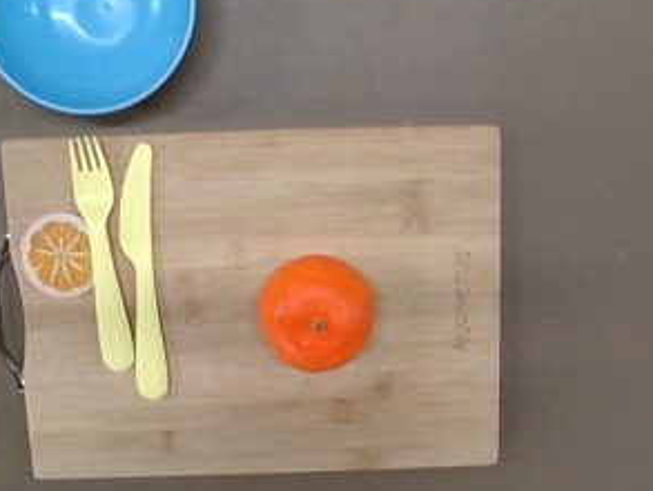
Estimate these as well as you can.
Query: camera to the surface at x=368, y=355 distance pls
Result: approximately 596mm
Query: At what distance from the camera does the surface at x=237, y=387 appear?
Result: approximately 598mm
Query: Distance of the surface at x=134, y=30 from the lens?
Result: approximately 559mm
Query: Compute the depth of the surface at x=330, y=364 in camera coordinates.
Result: approximately 544mm
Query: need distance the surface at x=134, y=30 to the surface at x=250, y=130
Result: approximately 98mm
